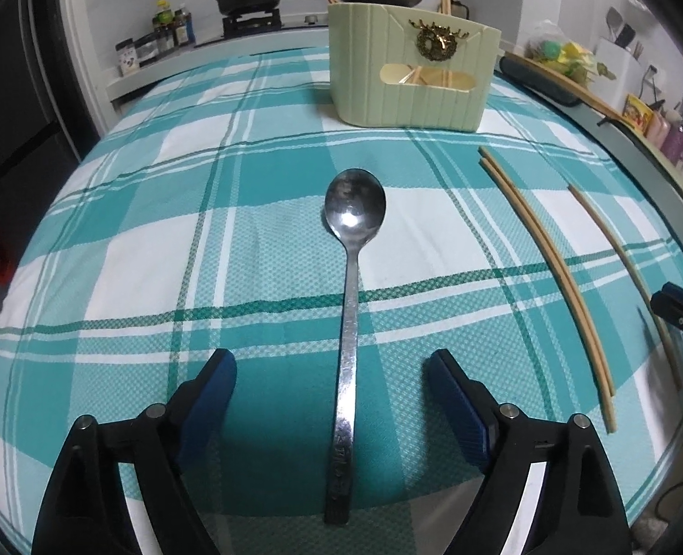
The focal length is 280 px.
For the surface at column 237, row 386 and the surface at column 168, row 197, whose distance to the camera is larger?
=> The surface at column 168, row 197.
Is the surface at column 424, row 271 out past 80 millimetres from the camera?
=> Yes.
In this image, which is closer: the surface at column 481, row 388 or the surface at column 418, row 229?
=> The surface at column 481, row 388.
